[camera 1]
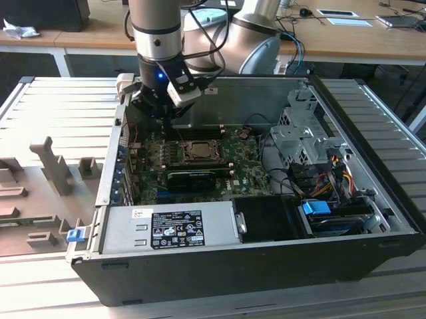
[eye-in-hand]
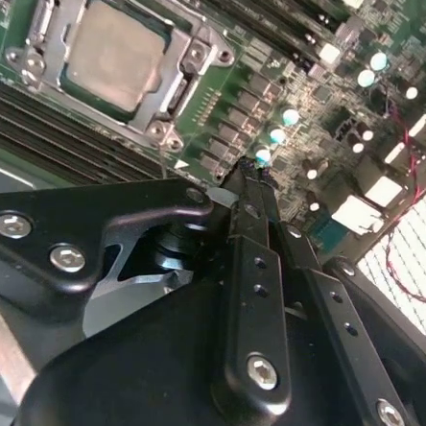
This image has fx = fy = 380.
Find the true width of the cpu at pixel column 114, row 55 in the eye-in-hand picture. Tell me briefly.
It measures about 43 mm.
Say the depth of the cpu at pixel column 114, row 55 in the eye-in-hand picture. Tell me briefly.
Maybe 186 mm.
